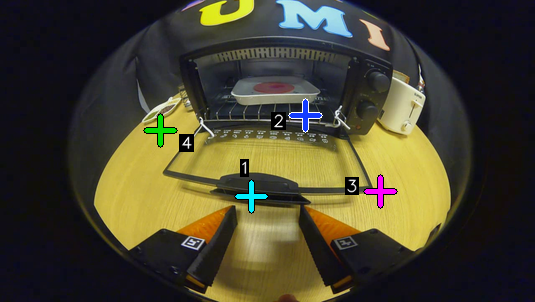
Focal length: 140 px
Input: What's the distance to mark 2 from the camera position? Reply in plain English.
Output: Around 21 cm.
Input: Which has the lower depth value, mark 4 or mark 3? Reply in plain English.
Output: Mark 3 is nearer the lens.
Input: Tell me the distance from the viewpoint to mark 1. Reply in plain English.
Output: Close to 13 cm.
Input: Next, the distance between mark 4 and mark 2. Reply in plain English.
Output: ~38 cm
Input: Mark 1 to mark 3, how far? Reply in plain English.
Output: About 19 cm apart.
